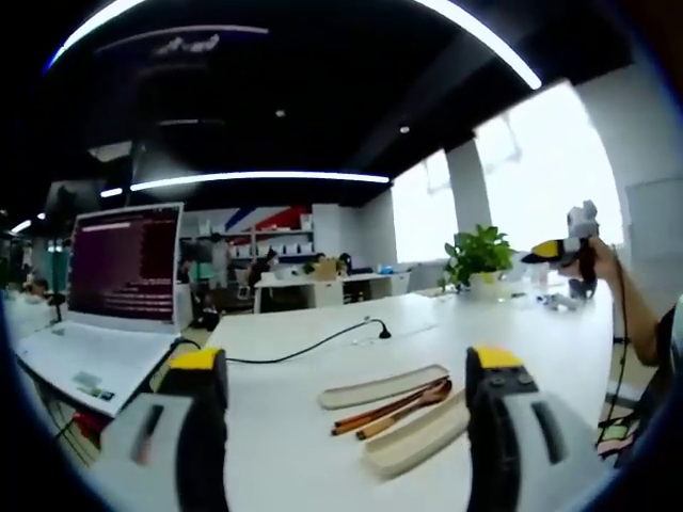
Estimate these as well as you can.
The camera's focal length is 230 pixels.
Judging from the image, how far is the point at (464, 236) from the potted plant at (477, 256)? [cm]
11.9
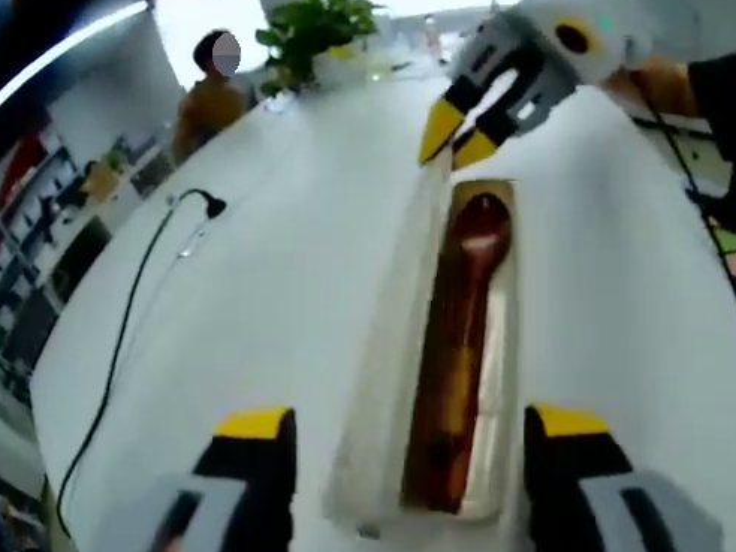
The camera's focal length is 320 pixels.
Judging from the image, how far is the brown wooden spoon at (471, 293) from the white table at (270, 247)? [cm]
22.1
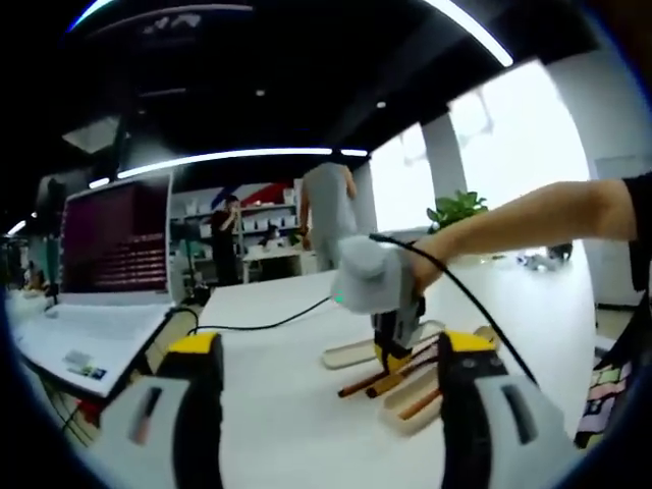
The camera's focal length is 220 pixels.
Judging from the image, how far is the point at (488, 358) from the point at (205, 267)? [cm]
483.3
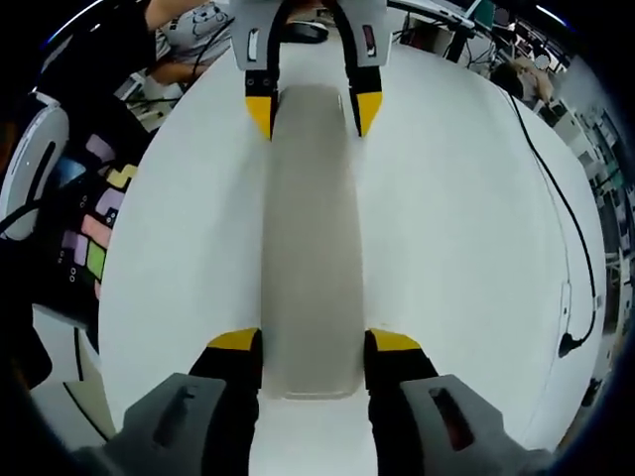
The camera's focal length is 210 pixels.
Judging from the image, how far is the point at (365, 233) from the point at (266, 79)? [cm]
14.0
